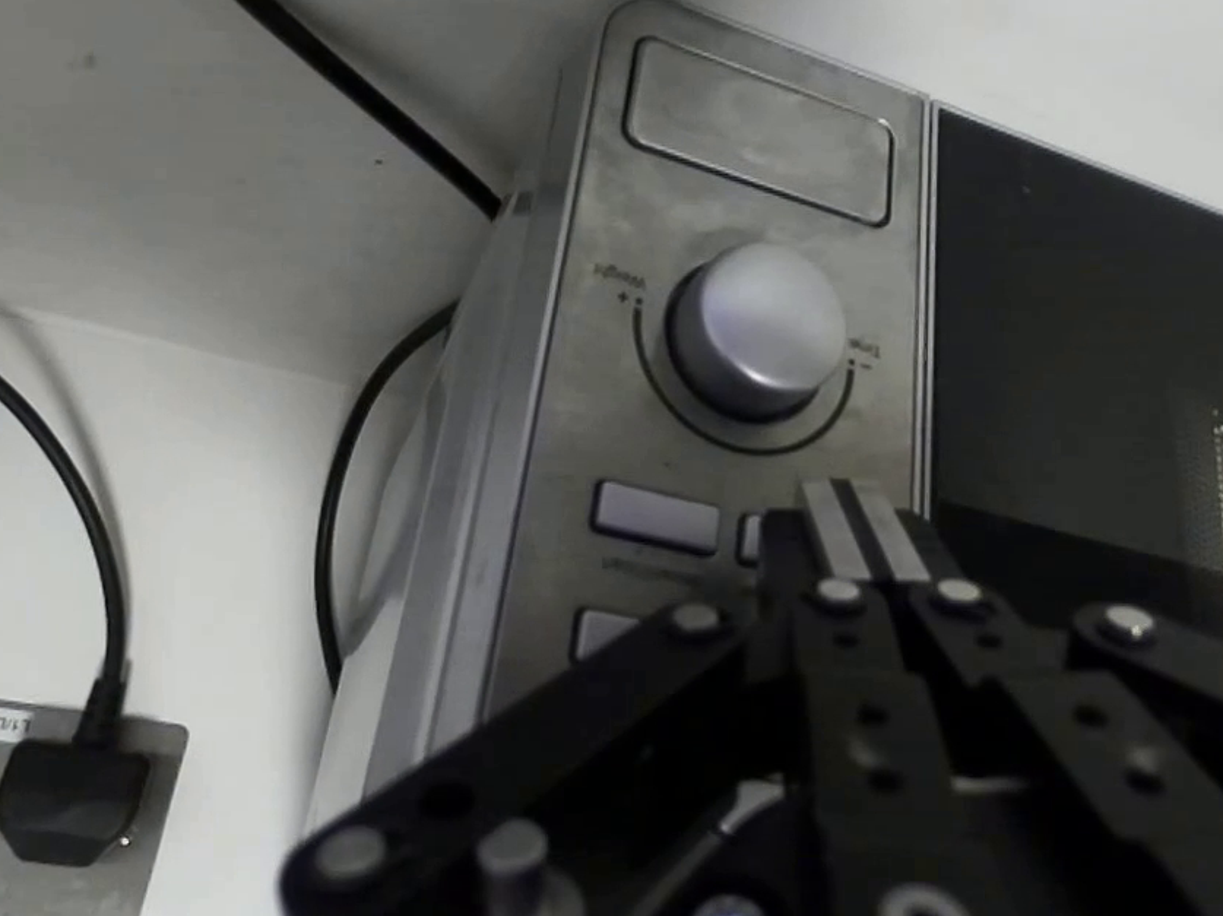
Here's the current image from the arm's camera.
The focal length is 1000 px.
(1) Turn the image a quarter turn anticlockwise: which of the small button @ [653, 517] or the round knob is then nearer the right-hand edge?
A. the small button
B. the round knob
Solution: A
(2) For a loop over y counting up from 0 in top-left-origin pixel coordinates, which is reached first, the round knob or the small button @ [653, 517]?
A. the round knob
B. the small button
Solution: A
